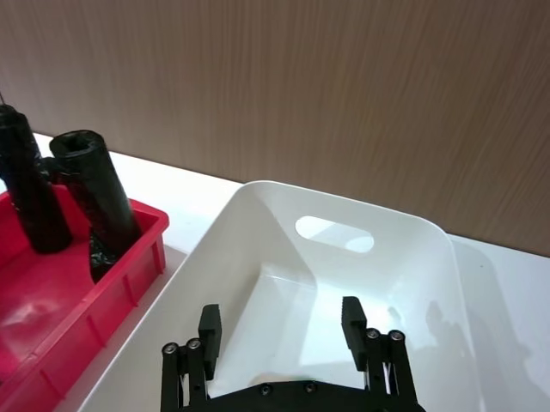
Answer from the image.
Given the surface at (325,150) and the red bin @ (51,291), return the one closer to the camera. the red bin @ (51,291)
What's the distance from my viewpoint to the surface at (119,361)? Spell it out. eighteen centimetres
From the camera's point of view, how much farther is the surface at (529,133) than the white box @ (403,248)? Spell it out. five centimetres
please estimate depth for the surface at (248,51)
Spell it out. forty-one centimetres
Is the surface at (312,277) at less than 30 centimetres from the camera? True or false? false
